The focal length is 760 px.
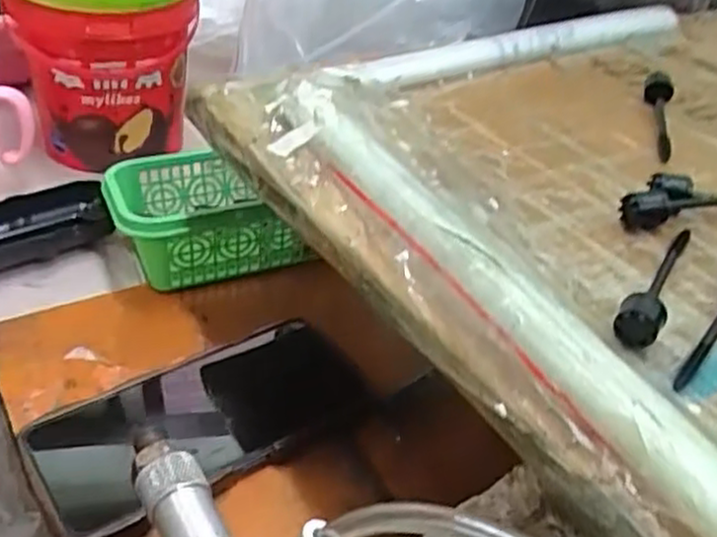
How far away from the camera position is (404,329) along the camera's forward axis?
0.270 metres

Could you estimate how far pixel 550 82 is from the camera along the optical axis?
1.471 ft

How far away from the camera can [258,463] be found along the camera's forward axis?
0.367 m

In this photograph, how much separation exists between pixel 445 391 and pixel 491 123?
0.461 feet

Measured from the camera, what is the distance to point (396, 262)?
28.3cm

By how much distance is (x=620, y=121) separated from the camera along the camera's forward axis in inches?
16.17

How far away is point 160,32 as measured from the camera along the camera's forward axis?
1.726ft

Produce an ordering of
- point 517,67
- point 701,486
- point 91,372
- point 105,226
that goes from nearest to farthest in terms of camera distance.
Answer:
point 701,486
point 91,372
point 517,67
point 105,226

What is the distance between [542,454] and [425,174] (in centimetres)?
14.4

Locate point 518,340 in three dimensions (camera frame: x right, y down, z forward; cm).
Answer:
(5.1, 2.3, 24.2)

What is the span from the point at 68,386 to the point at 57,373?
12mm

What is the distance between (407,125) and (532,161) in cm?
6.3

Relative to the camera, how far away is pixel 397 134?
14.10 inches

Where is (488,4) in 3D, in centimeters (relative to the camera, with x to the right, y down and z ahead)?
(9.3, -19.0, 54.5)

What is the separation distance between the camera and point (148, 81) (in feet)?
1.800

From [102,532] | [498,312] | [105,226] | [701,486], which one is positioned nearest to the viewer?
[701,486]

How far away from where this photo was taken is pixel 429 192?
1.013 ft

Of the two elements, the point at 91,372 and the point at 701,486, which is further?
the point at 91,372

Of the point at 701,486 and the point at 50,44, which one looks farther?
the point at 50,44

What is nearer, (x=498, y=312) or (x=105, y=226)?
(x=498, y=312)

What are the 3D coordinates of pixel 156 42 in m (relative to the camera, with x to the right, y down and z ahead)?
(-0.141, -0.158, 0.530)

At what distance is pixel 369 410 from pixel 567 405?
6.99 inches

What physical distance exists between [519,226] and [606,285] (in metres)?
0.044
